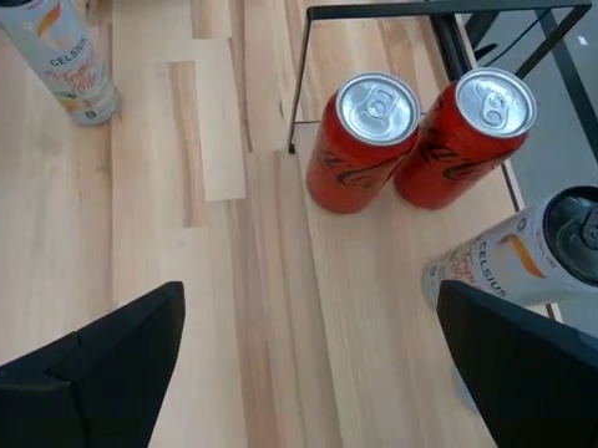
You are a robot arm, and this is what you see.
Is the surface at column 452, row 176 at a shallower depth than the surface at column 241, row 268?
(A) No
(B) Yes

(B)

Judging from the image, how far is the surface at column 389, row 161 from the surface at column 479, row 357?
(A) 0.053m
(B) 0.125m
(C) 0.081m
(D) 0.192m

(D)

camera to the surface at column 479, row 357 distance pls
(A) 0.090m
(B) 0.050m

(A)

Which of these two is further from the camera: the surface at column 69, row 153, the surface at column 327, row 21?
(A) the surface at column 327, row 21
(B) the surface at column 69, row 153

(A)

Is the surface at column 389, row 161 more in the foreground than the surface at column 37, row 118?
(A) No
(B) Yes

(B)

